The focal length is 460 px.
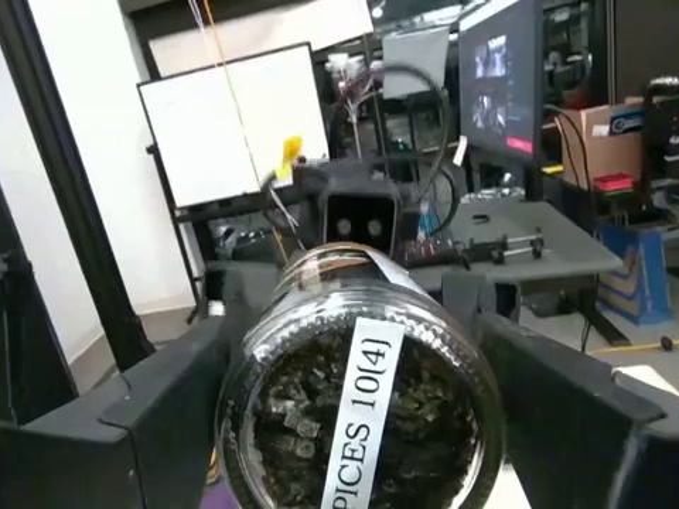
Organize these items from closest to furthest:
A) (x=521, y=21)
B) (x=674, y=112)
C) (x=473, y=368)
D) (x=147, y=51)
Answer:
1. (x=473, y=368)
2. (x=521, y=21)
3. (x=674, y=112)
4. (x=147, y=51)

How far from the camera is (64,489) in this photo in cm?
4.4

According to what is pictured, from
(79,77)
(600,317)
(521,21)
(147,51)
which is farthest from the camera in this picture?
(147,51)

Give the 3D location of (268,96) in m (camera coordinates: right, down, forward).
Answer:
(-0.503, -1.101, 3.183)

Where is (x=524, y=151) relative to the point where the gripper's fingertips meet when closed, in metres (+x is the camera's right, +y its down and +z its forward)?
(0.342, -0.212, 0.776)

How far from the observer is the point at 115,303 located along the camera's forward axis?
1.950 ft

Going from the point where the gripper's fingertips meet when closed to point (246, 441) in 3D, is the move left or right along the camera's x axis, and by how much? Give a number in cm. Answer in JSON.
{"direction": "left", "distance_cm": 2.2}

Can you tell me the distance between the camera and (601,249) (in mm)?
944

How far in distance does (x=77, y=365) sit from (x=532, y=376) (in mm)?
3579

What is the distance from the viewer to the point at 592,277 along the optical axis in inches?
35.24

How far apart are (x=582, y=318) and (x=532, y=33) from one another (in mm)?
2229

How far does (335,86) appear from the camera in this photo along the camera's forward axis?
3.401 metres

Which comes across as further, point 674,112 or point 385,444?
point 674,112

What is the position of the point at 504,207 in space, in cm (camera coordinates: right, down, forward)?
(45.8, -13.3, 131.3)

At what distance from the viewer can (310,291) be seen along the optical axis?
3.66 inches

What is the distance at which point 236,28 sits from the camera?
3353 mm

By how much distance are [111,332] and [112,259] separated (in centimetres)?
10.1

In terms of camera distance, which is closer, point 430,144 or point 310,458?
point 310,458

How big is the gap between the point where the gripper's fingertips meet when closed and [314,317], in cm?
2.9

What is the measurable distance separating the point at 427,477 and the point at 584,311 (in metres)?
2.894

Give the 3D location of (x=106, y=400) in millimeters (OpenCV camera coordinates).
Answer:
(-33, 21, 64)

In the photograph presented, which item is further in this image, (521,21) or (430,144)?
(430,144)

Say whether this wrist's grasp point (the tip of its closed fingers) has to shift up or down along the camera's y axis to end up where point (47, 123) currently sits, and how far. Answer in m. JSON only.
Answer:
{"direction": "up", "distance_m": 0.173}

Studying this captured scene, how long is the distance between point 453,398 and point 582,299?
9.641ft

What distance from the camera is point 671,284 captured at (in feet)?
9.215

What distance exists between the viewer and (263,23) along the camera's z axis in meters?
3.335

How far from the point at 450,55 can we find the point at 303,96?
1.013 meters
